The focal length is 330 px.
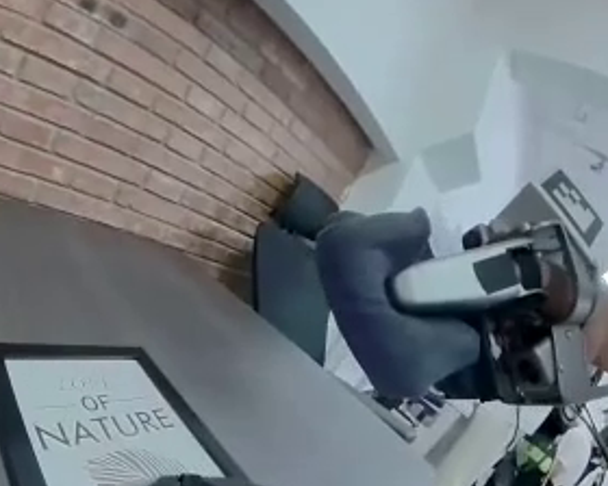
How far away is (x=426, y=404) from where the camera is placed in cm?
117.2

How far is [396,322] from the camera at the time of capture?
0.179 meters

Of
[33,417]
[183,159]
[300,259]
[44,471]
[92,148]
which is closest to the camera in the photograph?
[44,471]

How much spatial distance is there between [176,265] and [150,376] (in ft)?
1.589

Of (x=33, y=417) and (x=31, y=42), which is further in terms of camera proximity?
(x=31, y=42)

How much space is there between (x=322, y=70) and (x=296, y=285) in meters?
0.654

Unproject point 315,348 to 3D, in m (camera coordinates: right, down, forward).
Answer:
(0.055, 0.369, 1.171)

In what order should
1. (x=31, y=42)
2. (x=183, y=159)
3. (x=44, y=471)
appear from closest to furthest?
(x=44, y=471), (x=31, y=42), (x=183, y=159)

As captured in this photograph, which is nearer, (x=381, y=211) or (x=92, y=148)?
(x=92, y=148)

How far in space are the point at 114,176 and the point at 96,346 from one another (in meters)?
0.576

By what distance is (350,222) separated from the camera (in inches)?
7.76

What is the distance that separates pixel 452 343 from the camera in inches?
7.22

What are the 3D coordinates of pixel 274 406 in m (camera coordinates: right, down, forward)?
(-0.024, 0.183, 0.346)

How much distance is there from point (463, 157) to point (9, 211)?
1.544 metres

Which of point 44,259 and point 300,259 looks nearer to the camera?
point 44,259

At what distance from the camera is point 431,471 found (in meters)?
0.431

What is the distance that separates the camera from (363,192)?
1.440m

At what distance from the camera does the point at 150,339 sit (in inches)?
12.78

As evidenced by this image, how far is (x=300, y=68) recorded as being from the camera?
3.334 ft

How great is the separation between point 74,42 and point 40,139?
0.705ft

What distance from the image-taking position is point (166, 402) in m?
0.226

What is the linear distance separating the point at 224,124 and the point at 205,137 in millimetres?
71

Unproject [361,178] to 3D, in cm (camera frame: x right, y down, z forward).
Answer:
(24.0, -26.4, 146.0)
